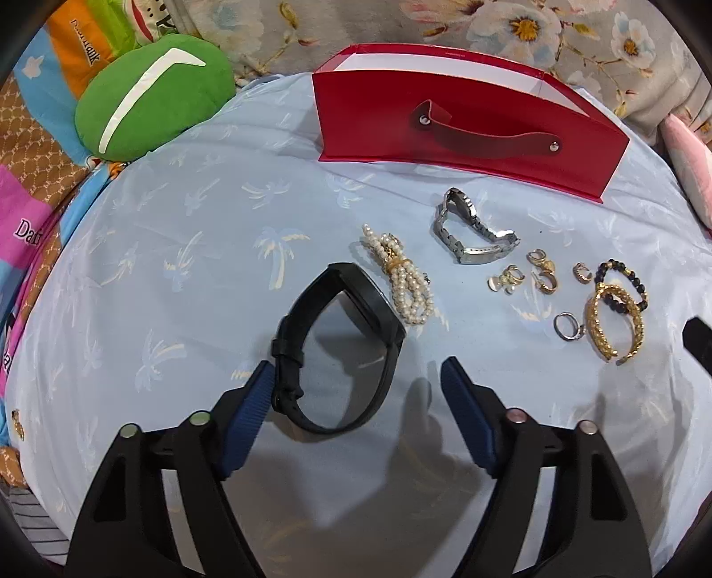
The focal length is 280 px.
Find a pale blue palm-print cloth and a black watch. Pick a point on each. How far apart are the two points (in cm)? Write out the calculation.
Pale blue palm-print cloth: at (181, 274), depth ≈ 18.3 cm
Black watch: at (347, 278), depth ≈ 12.2 cm
Difference in the image plane ≈ 13.3 cm
Depth difference = 18.3 − 12.2 = 6.1 cm
Straight-line distance = √(difference in the image plane² + depth difference²) = √(13.3² + 6.1²) = 14.6 cm
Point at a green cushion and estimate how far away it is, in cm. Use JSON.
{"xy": [181, 95], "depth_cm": 35.2}
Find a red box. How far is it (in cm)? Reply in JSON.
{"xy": [411, 103], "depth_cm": 18.8}
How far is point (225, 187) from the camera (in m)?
0.242
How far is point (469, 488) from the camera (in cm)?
9.8
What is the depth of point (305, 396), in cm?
13.1
